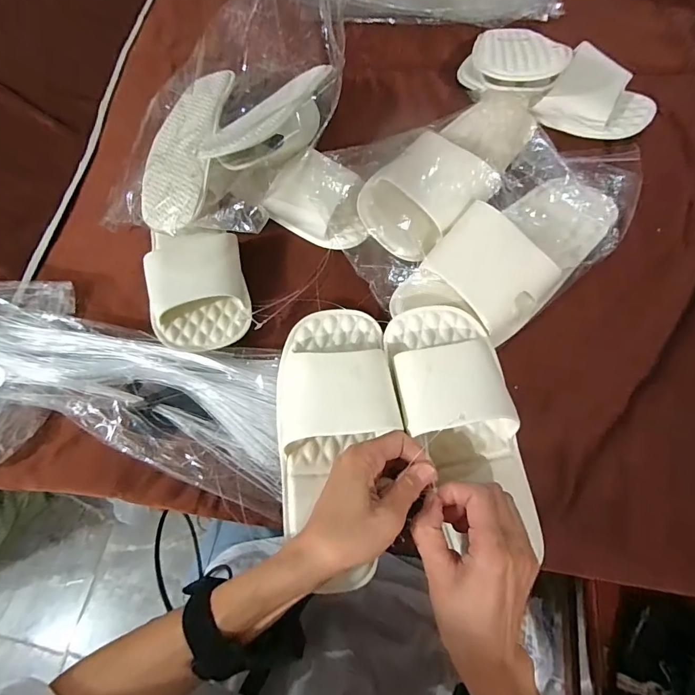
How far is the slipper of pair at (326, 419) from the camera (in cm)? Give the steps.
Edges: (338, 309), (338, 593)
True size parallel to the image plane ≈ 24.6 cm
Size in pixels = 593 - 309 = 284 px
Focal length ≈ 400 px
Distance = focal length · true size / size in pixels = 400 · 24.6 / 284 = 34.6 cm
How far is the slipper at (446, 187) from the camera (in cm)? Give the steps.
Edges: (374, 238), (527, 100)
True size parallel to the image plane ≈ 23.3 cm
Size in pixels = √((527 - 374)² + (238 - 100)²) = 206 px
Distance = focal length · true size / size in pixels = 400 · 23.3 / 206 = 45.2 cm
